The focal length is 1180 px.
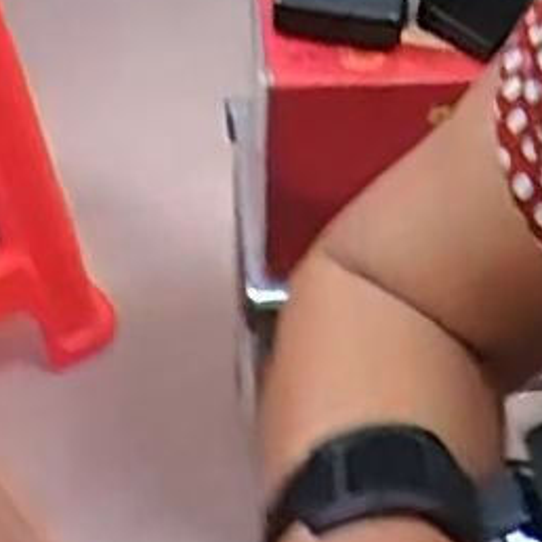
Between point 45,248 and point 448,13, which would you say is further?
point 45,248

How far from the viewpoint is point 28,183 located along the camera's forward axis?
0.95m

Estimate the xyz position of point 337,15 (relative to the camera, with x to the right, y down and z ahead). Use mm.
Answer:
(35, -135, 627)

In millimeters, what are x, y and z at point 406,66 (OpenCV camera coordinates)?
(71, -108, 627)

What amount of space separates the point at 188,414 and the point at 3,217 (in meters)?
0.32

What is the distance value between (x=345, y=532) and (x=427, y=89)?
1.306 ft

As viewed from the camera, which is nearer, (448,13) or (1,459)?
(448,13)

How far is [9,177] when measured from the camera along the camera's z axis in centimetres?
93.8

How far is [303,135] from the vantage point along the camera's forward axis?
2.082 ft

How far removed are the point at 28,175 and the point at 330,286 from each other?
656mm

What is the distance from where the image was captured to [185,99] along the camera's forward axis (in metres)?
1.92

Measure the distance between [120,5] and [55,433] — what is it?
0.88 m

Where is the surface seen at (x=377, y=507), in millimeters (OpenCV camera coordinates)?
(24, 53, 264)

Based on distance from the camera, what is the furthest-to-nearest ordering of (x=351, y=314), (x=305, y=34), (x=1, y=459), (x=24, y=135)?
(x=1, y=459), (x=24, y=135), (x=305, y=34), (x=351, y=314)

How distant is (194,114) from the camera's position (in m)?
1.94

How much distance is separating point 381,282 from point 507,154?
6.0 centimetres

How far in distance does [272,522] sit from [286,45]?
0.39 meters

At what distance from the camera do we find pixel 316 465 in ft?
0.94

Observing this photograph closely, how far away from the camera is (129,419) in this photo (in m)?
1.13

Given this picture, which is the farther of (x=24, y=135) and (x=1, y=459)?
(x=1, y=459)

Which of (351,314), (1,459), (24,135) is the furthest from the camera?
(1,459)

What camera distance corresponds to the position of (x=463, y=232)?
320mm

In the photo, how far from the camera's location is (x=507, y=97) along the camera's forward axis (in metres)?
0.29
